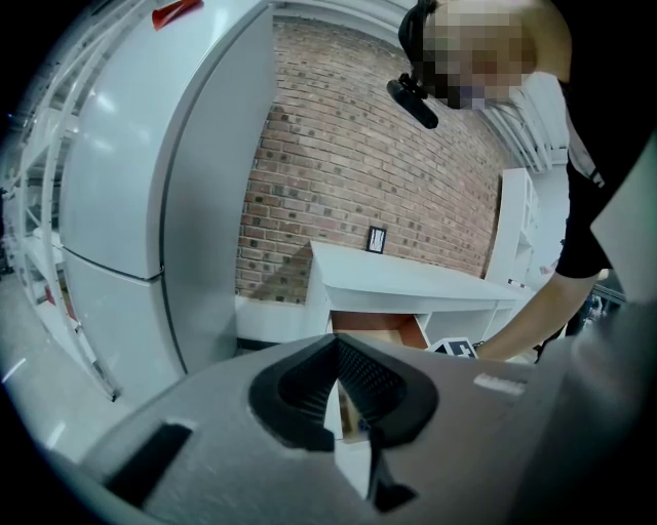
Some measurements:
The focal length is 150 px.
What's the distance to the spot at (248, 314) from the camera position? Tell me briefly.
Relative to the camera, the spot at (248, 314) sits at a depth of 84.0 centimetres.
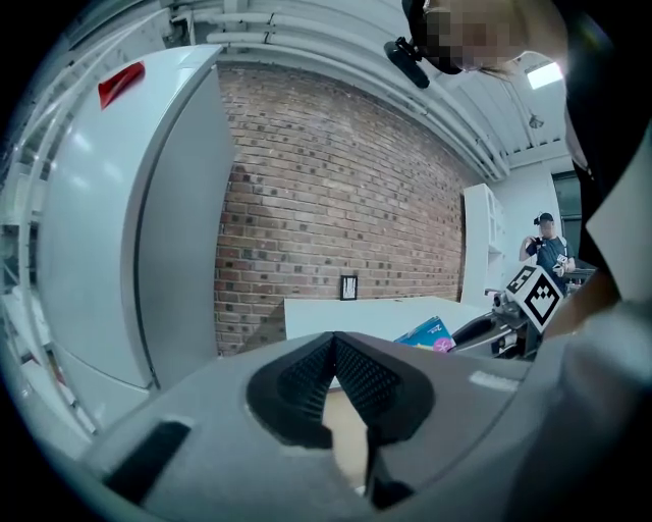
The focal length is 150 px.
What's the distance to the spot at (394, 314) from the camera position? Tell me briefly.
Relative to the camera, the spot at (394, 314) sits at a depth of 73.0 centimetres.
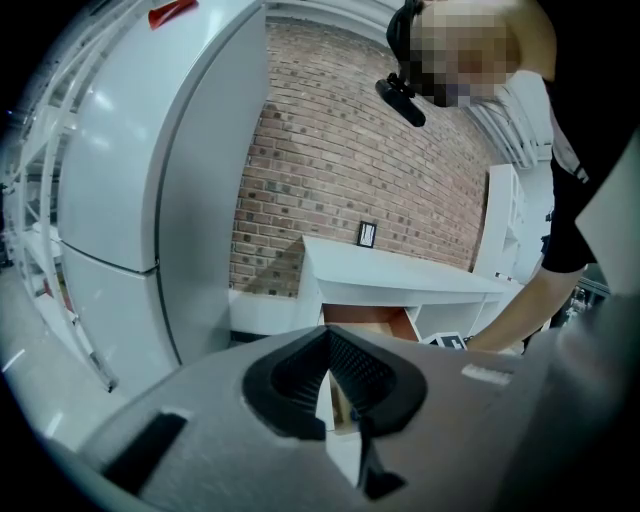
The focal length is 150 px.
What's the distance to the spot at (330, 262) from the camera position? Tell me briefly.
Relative to the camera, the spot at (330, 262) sits at a depth of 36.8 centimetres.
